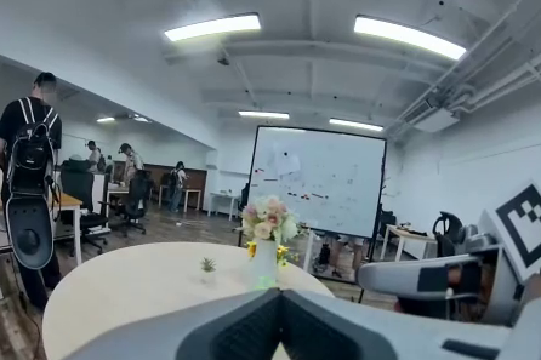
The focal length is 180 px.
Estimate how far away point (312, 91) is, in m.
3.467
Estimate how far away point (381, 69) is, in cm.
227.7
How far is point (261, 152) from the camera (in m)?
1.639
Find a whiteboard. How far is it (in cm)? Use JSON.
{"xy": [328, 176], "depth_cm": 151.1}
